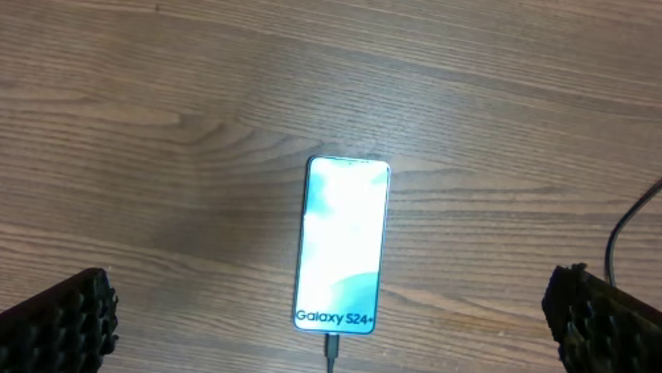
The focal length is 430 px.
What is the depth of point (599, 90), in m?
0.43
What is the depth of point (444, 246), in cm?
40.8
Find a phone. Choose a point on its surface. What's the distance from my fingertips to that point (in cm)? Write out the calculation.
Where the fingertips would meet: pixel (320, 294), depth ~ 9.5 cm
Phone: pixel (346, 187), depth ~ 39.3 cm
Forward = object depth - fingertip depth = 39.3 - 9.5 = 29.8 cm
Right of the fingertips ~ 2.1 cm
Down from the fingertips ~ 0.7 cm
Straight-line distance = sqrt(forward**2 + right**2 + down**2) = sqrt(29.8**2 + 2.1**2 + 0.7**2) = 29.9 cm
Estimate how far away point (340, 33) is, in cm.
40.7
